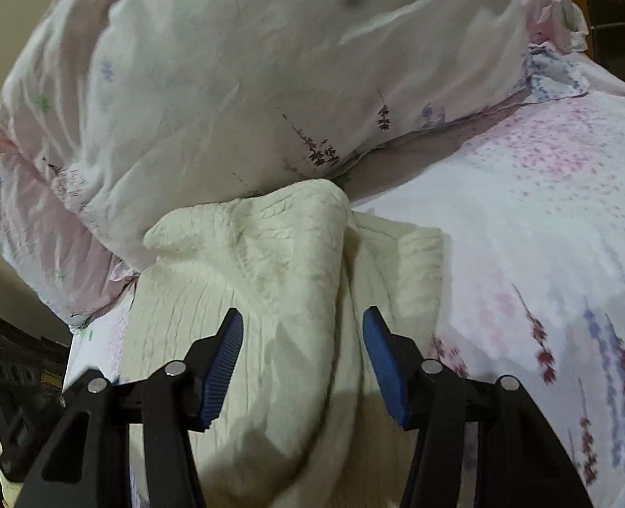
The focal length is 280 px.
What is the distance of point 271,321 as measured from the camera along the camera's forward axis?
0.525 ft

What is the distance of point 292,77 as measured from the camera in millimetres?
134

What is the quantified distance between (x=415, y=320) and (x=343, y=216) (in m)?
0.069

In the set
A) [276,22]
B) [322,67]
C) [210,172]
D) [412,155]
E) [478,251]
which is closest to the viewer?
[276,22]

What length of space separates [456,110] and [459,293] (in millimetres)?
141

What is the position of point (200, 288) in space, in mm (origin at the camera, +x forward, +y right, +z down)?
(199, -85, 26)

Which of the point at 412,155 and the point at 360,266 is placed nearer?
the point at 360,266

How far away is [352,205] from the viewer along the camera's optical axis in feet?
0.746

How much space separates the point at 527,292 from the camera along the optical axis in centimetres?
12.4

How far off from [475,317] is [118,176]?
28.4cm

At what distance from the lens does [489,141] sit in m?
0.180

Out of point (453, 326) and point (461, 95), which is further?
point (461, 95)

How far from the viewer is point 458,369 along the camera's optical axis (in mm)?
129

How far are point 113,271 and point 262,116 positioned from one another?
36.8 centimetres

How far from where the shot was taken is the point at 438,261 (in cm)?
15.3

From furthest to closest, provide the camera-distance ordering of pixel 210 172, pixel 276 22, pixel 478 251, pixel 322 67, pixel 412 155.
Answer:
1. pixel 412 155
2. pixel 210 172
3. pixel 478 251
4. pixel 322 67
5. pixel 276 22

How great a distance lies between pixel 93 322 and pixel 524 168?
28.14 inches

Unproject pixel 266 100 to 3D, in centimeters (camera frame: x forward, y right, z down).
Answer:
(14.5, -2.6, -9.0)

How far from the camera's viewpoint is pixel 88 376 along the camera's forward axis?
0.062 meters

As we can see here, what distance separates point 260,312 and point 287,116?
0.122m

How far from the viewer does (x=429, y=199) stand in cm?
19.0

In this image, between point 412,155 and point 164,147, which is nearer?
point 164,147

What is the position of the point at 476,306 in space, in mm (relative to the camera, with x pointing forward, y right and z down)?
(139, 95, 31)
